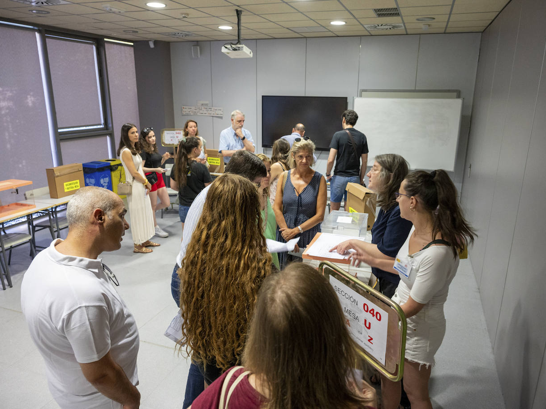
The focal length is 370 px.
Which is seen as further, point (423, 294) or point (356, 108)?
point (356, 108)

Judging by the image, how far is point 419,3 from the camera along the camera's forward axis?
154 inches

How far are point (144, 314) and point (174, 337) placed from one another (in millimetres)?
1967

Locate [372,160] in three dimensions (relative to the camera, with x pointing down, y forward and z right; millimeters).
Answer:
(-779, 6580, 1777)

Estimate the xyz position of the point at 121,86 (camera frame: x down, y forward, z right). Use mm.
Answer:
(-2507, 7931, -3208)

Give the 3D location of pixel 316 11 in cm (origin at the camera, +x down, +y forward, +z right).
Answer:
(-232, 446, 53)

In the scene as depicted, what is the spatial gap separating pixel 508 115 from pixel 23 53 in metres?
6.62

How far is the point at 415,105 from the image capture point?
19.7 ft

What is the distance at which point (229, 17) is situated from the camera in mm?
4929

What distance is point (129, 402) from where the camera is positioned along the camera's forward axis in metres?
1.43

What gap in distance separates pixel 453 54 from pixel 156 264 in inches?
215

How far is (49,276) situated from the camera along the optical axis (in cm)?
127

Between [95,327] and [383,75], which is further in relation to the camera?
[383,75]

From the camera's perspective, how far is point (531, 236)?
2.04m

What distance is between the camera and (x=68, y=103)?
6810mm

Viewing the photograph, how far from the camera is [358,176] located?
16.8 feet

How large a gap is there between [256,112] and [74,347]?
6.49 meters

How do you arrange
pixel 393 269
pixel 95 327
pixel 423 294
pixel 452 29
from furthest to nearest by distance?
1. pixel 452 29
2. pixel 393 269
3. pixel 423 294
4. pixel 95 327

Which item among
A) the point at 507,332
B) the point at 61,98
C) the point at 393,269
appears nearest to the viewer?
the point at 393,269

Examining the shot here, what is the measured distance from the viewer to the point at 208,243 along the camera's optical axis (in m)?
1.30

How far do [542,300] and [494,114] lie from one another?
264 cm

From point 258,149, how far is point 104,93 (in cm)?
323

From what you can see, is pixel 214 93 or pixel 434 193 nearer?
pixel 434 193
